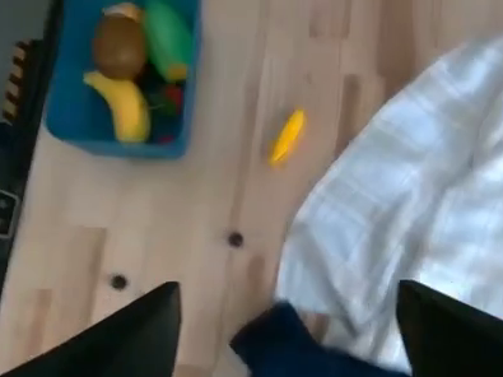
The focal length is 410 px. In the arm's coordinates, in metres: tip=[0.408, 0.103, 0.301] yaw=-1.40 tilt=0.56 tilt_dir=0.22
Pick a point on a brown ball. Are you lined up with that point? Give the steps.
Brown ball: at (117, 43)
Spot straight below the gripper: (276, 305)
Error right in the picture ≈ -0.147 m
Error up in the picture ≈ 0.237 m
Picture right, in the arm's axes = (cos(yaw), sin(yaw)) = (cos(-1.40), sin(-1.40)) = (0.170, -0.985)
Picture up, in the arm's axes = (-sin(yaw), cos(yaw)) = (0.985, 0.170)
Move = error right × picture right + error up × picture up = -0.147 × (0.170, -0.985) + 0.237 × (0.985, 0.170) = (0.208, 0.185) m
Goal = tip + move = (0.408, 0.103) + (0.208, 0.185) = (0.616, 0.288) m
Distance to move = √(0.208² + 0.185²) = 0.278 m
Lined up (within 0.02 m)? 0.278 ≥ 0.02, so no
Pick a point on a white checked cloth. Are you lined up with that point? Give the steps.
White checked cloth: at (455, 201)
Spot straight below the gripper: (276, 305)
Error right in the picture ≈ 0.179 m
Error up in the picture ≈ 0.101 m
Picture right, in the arm's axes = (cos(yaw), sin(yaw)) = (cos(-1.40), sin(-1.40)) = (0.170, -0.985)
Picture up, in the arm's axes = (-sin(yaw), cos(yaw)) = (0.985, 0.170)
Move = error right × picture right + error up × picture up = 0.179 × (0.170, -0.985) + 0.101 × (0.985, 0.170) = (0.130, -0.159) m
Goal = tip + move = (0.408, 0.103) + (0.130, -0.159) = (0.538, -0.056) m
Distance to move = √(0.130² + (-0.159)²) = 0.205 m
Lined up (within 0.02 m)? 0.205 ≥ 0.02, so no
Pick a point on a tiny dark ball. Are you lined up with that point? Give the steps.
Tiny dark ball: at (117, 279)
Spot straight below the gripper: (276, 305)
Error right in the picture ≈ -0.158 m
Error up in the picture ≈ 0.024 m
Picture right, in the arm's axes = (cos(yaw), sin(yaw)) = (cos(-1.40), sin(-1.40)) = (0.170, -0.985)
Picture up, in the arm's axes = (-sin(yaw), cos(yaw)) = (0.985, 0.170)
Move = error right × picture right + error up × picture up = -0.158 × (0.170, -0.985) + 0.024 × (0.985, 0.170) = (-0.003, 0.160) m
Goal = tip + move = (0.408, 0.103) + (-0.003, 0.160) = (0.405, 0.263) m
Distance to move = √((-0.003)² + 0.160²) = 0.160 m
Lined up (within 0.02 m)? 0.160 ≥ 0.02, so no
